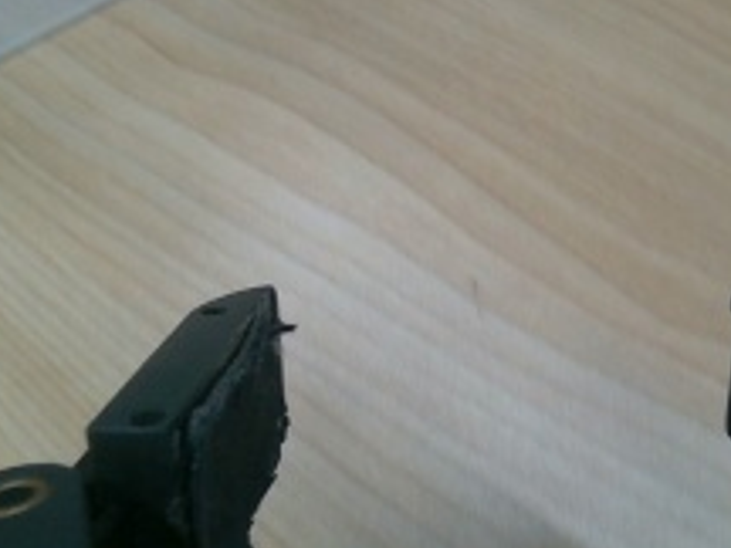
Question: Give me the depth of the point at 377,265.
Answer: ~158 millimetres

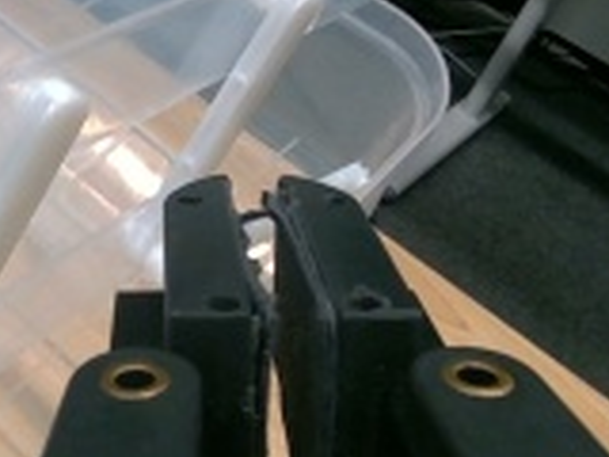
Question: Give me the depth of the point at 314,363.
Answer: ~85 millimetres

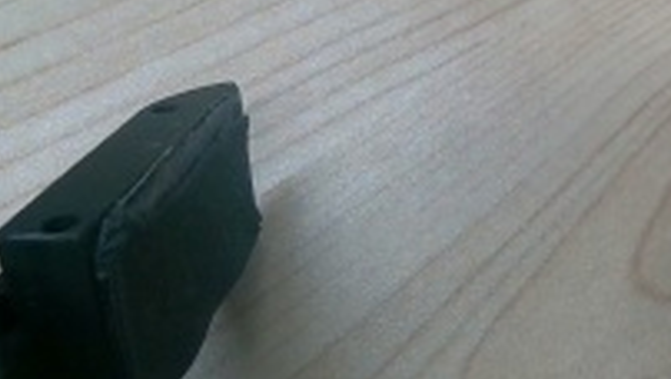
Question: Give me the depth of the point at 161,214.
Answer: ~74 millimetres

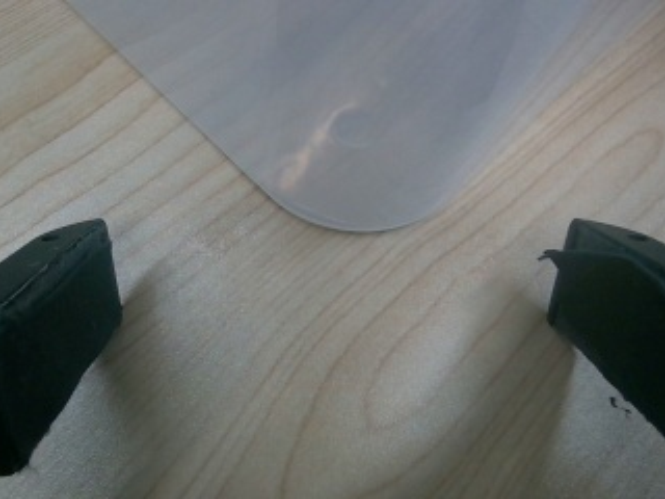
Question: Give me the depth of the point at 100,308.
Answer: ~77 millimetres

